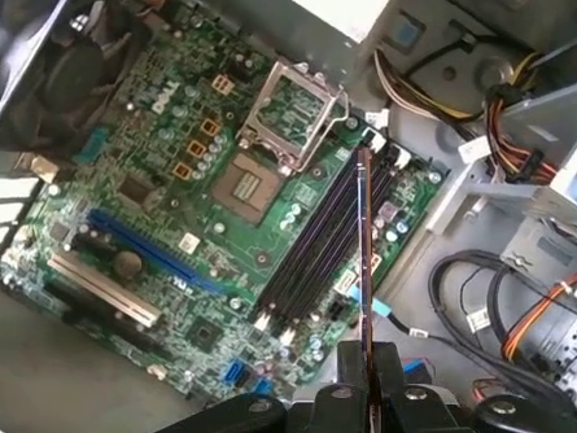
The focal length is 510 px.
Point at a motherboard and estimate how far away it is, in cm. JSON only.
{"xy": [193, 244], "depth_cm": 37.6}
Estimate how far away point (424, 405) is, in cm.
11.3
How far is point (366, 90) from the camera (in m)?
0.378
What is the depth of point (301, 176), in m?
0.373
